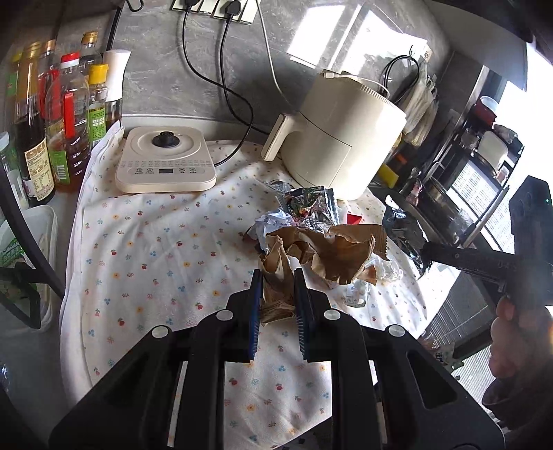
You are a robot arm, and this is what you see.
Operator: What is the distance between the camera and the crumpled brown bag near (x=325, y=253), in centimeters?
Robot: Approx. 14.9 cm
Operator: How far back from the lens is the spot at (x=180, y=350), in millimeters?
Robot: Approx. 62 mm
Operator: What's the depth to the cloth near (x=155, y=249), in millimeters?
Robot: Approx. 229 mm
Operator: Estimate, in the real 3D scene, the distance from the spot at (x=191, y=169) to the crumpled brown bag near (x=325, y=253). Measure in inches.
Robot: Approx. 10.7 in
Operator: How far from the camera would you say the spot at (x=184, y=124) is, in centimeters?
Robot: Approx. 43.0 cm
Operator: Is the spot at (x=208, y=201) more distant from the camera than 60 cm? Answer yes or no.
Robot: No
